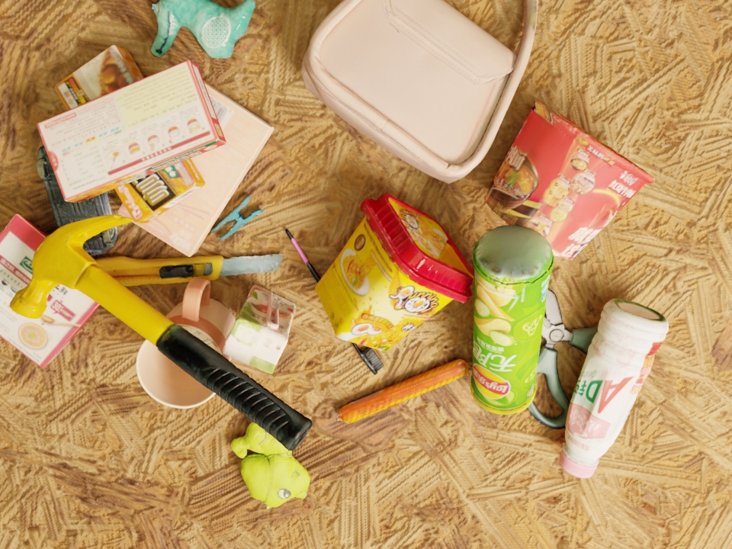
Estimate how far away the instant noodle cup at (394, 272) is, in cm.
69.2
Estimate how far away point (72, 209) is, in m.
0.677
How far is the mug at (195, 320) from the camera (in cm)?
70.1
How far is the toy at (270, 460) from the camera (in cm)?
78.7
